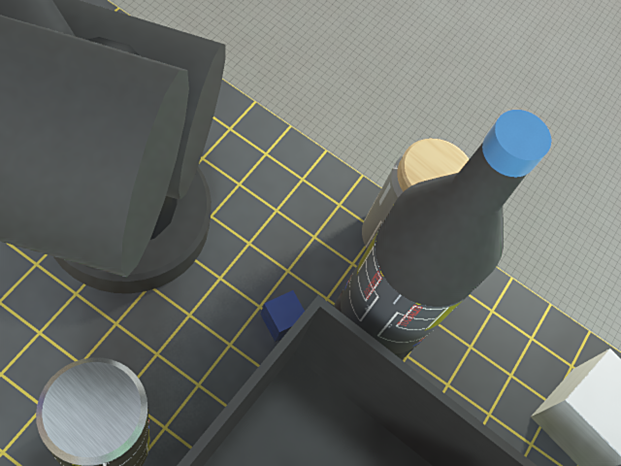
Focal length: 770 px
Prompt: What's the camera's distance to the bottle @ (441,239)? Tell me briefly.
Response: 0.452 meters.

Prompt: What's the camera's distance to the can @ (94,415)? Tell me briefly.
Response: 0.465 meters.

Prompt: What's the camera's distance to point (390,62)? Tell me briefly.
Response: 1.944 meters.

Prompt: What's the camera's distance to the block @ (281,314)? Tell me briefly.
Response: 0.615 meters.

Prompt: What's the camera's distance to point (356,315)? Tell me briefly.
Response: 0.577 meters.

